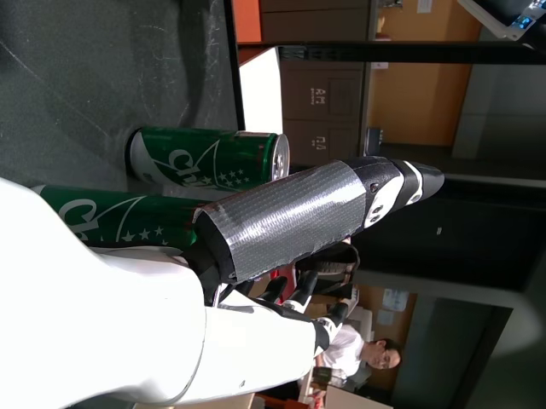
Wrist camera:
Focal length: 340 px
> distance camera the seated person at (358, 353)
Along the camera's viewing axis, the seated person at (358, 353) is 2.18 metres out.
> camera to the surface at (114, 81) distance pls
The camera is separated from the surface at (114, 81) by 0.26 metres.
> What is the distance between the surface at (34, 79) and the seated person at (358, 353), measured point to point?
Measured point to point, the surface at (34, 79) and the seated person at (358, 353) are 2.33 metres apart.
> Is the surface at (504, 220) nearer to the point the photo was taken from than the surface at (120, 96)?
no
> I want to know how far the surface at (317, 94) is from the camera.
Measured from the camera, the surface at (317, 94) is 2.43 metres away.
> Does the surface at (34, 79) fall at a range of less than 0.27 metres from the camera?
yes
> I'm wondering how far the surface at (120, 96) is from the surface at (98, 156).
The estimated distance from the surface at (120, 96) to the surface at (98, 156) is 0.05 metres.
